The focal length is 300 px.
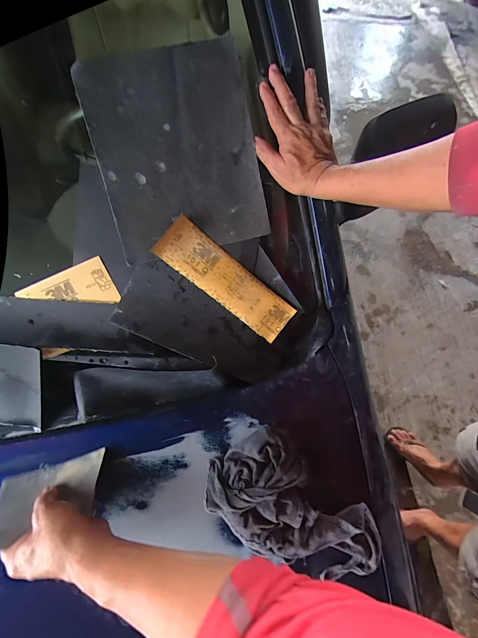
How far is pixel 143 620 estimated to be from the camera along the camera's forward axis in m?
0.255

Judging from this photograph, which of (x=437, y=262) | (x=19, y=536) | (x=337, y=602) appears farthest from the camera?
(x=437, y=262)

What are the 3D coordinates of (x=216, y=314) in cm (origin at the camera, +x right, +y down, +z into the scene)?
(-3.8, -0.7, 49.8)

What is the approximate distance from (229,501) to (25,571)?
233 mm

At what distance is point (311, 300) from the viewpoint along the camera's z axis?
53.1 centimetres

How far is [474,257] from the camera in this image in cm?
213.6

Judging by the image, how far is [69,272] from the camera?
0.463 m

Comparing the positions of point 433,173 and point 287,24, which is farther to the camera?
point 287,24

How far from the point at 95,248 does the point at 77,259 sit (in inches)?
1.41

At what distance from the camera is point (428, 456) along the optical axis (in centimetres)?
108.8

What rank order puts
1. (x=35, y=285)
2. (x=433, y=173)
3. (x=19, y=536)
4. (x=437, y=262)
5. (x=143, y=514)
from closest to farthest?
(x=433, y=173), (x=19, y=536), (x=143, y=514), (x=35, y=285), (x=437, y=262)

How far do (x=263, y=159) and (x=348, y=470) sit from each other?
0.496 m

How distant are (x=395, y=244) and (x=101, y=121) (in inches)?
89.04

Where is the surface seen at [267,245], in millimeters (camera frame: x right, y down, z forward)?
(47, -122, 492)

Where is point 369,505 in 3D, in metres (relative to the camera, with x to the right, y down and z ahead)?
(0.202, 0.287, 0.458)

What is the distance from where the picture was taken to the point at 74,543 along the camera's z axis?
0.311 meters

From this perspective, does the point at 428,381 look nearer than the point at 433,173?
No

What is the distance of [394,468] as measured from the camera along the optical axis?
113.7 cm

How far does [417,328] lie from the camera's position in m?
1.897

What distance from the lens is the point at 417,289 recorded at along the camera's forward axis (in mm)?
2036

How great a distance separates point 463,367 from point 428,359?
209mm

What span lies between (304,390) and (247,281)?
0.656ft

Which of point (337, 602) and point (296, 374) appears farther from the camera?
point (296, 374)
